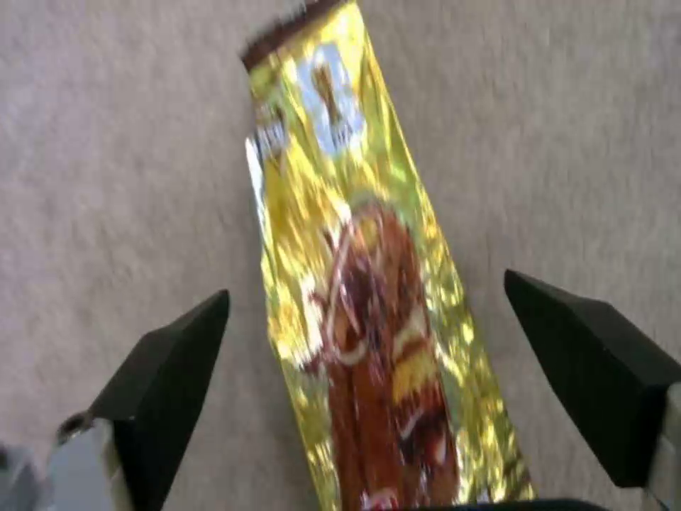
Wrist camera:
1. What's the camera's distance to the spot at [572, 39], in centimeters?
16.1 cm or so.
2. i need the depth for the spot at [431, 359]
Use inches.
Its depth is about 4.7 in.
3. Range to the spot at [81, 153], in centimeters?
Roughly 14.1 cm from the viewpoint.
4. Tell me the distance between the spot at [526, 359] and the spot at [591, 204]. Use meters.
They're about 0.060 m apart.
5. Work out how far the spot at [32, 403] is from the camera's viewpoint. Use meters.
Depth: 0.126 m.
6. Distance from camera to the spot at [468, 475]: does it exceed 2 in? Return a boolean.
True
